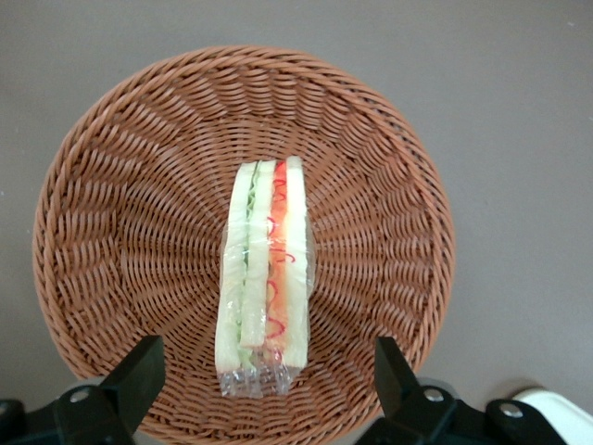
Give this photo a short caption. Wrapped sandwich in a wicker basket
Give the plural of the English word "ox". Oxen
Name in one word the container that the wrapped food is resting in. Basket
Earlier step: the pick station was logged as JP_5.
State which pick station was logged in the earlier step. JP_5
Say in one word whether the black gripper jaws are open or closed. Open
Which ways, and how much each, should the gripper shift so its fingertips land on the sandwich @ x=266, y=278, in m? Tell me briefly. I'd say 0.006 metres to the left, 0.017 metres up and 0.041 metres forward.
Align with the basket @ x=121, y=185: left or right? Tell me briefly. It's left for the basket @ x=121, y=185.
